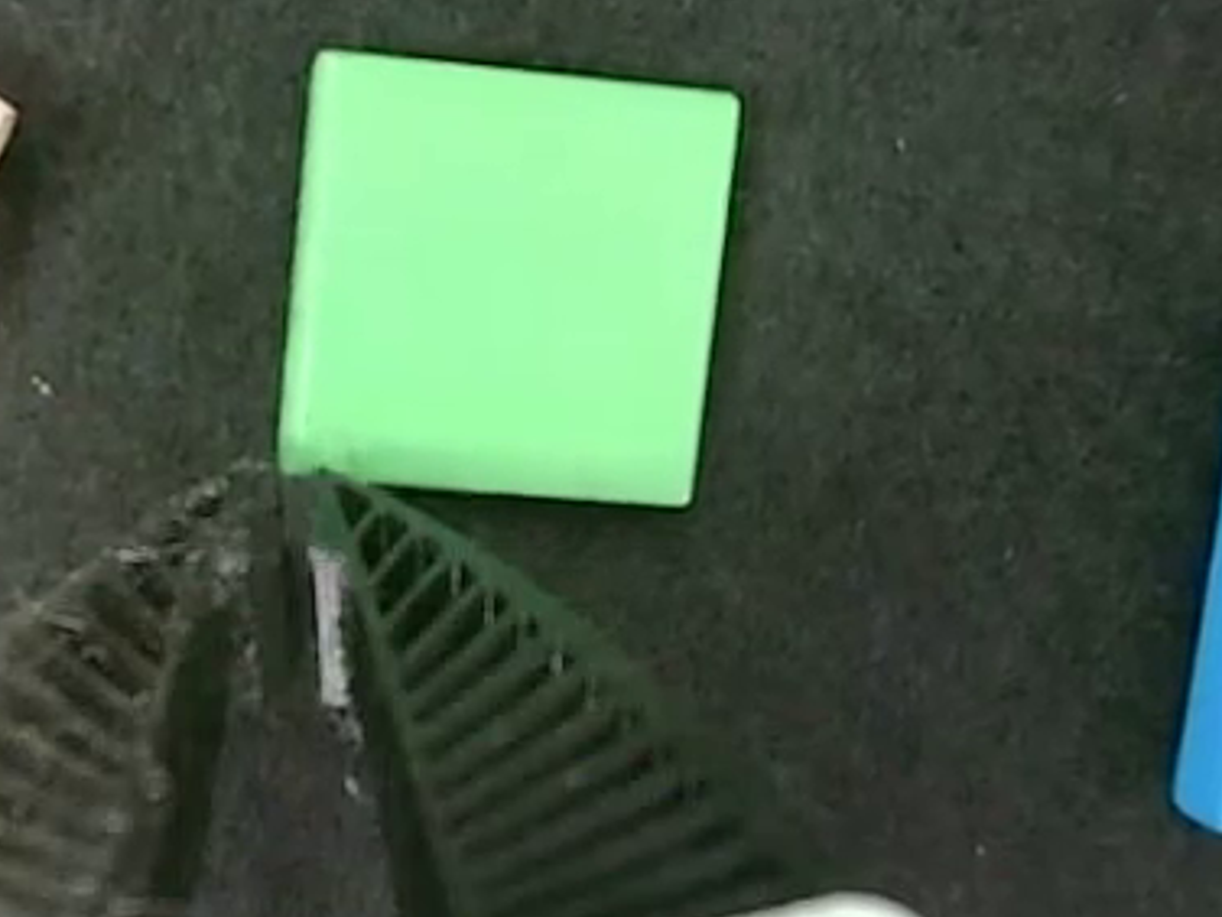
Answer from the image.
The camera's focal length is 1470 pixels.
- Planning a pinch grasp on the green square @ (515, 278): how wide is it in millimetres? Number only.
= 37
